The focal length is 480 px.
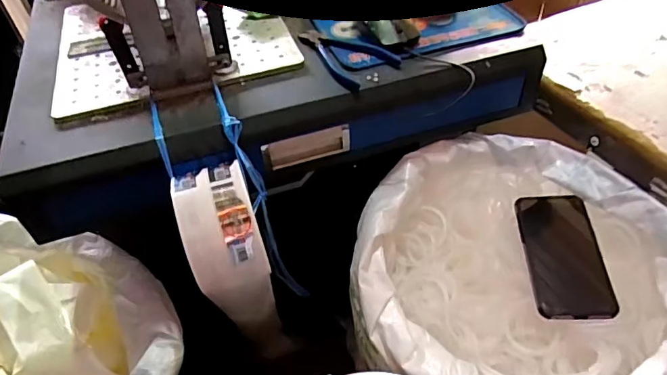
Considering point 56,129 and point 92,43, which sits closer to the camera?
point 56,129

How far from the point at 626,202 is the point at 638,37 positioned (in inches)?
12.38

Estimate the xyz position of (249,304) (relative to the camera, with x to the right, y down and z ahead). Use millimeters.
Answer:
(-100, 139, 570)

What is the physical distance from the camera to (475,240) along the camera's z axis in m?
0.608

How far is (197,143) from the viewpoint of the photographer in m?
0.521

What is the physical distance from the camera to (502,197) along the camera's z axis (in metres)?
0.640

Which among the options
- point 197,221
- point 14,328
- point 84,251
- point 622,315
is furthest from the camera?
point 84,251

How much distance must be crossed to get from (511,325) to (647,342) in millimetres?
136

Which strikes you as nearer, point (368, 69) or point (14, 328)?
point (368, 69)

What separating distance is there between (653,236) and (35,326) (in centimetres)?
77.7

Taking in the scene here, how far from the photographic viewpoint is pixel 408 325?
0.543 m

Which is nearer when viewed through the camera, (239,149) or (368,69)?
(239,149)

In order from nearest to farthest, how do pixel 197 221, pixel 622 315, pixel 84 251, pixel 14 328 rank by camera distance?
1. pixel 197 221
2. pixel 622 315
3. pixel 14 328
4. pixel 84 251

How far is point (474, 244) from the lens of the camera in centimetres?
60.5

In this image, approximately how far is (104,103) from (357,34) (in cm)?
32.5

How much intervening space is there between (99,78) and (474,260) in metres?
0.510

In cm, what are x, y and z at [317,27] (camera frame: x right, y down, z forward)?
(-2.2, -21.7, 64.7)

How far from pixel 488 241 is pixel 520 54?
0.238 m

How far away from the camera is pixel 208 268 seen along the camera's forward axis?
0.463 metres

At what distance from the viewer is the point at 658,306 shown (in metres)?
0.525

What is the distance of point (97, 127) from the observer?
52.5cm

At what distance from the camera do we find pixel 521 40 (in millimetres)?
608

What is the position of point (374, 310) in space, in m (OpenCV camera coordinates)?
(0.047, 0.140, 0.542)
